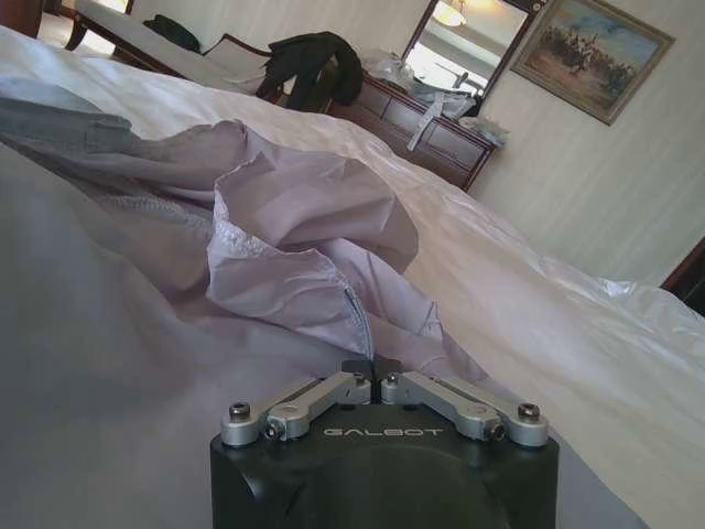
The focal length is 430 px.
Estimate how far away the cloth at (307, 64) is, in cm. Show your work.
Real size ≈ 38.2 cm
Edges: (305, 35), (310, 93)
Size in the image = √((310 − 305)² + (93 − 35)²) = 58 px
Distance = focal length × real size / size in the image = 430 × 38.2 / 58 = 283.2 cm
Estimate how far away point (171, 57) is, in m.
3.021
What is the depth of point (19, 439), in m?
0.122
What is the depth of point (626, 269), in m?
3.215
